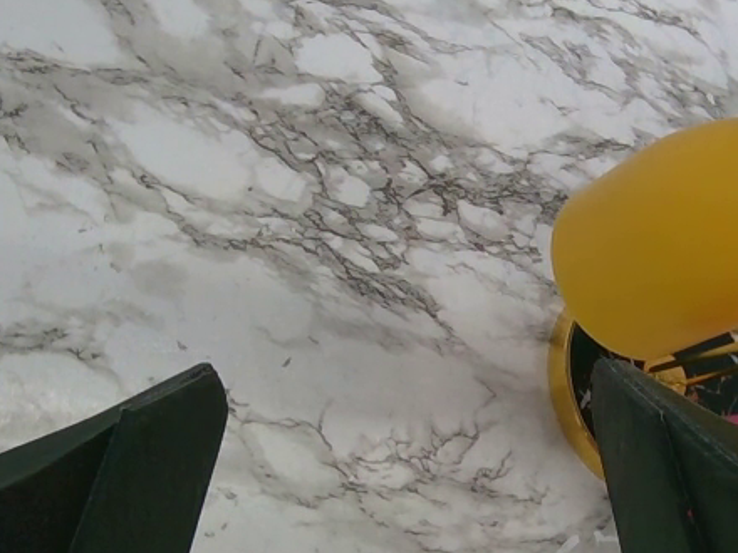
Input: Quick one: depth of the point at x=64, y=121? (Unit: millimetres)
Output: 379
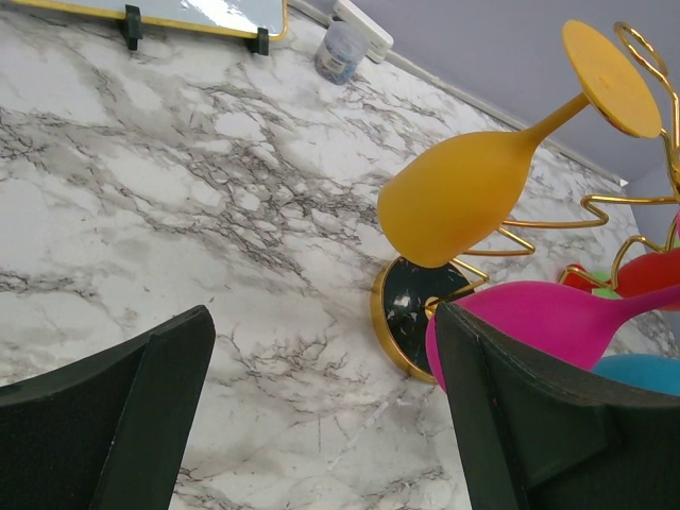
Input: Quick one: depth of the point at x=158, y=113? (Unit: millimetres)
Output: 428
